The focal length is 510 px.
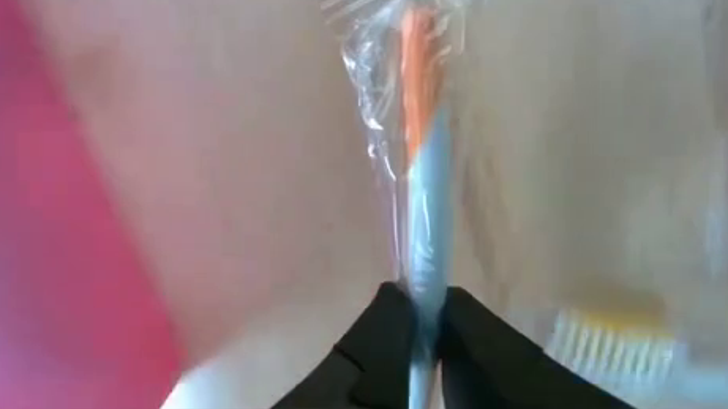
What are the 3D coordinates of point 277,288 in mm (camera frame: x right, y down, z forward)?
(-25, 24, 149)

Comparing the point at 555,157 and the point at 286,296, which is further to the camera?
the point at 286,296

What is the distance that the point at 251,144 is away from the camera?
13.6cm

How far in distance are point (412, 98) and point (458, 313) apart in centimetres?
5.4

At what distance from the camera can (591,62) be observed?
10.9 cm

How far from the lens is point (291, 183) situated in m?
0.137

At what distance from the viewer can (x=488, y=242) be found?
0.419 ft

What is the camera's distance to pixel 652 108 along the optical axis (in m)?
0.108

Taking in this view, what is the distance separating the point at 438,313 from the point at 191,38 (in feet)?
0.302

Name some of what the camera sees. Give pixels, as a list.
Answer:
- clear-wrapped toothbrush [416,119]

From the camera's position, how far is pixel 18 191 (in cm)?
14.9

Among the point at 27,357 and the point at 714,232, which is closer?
the point at 714,232

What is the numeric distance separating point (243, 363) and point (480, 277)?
8.1 centimetres

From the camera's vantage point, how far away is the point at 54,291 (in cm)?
15.6

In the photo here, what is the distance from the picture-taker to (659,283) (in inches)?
4.71

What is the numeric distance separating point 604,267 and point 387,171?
58 millimetres

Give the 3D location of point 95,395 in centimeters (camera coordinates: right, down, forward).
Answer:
(-8.5, 6.1, 16.1)

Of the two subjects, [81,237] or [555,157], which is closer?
[555,157]
